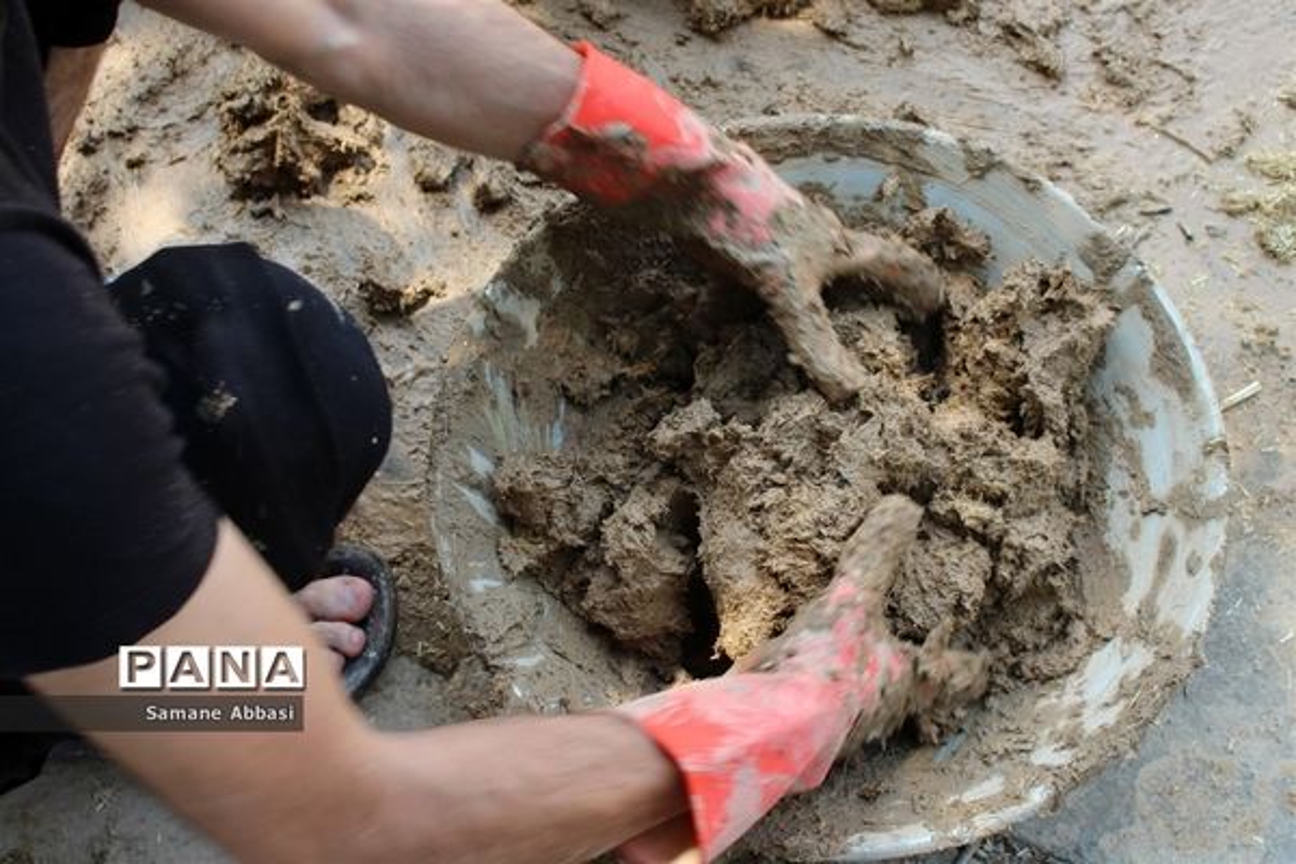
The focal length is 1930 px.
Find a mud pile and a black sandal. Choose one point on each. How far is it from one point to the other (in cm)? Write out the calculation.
Mud pile: pixel (802, 469), depth ≈ 128.0 cm
Black sandal: pixel (372, 621), depth ≈ 150.4 cm
Offset in the image plane ≈ 34.1 cm
Depth offset = 150.4 - 128.0 = 22.4 cm
Straight-line distance = √(offset in the image plane² + depth offset²) = √(34.1² + 22.4²) = 40.8 cm
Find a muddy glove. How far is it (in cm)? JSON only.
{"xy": [724, 208], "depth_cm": 127.8}
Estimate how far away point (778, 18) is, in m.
1.78
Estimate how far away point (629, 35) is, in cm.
176.2
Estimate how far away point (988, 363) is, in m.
1.34
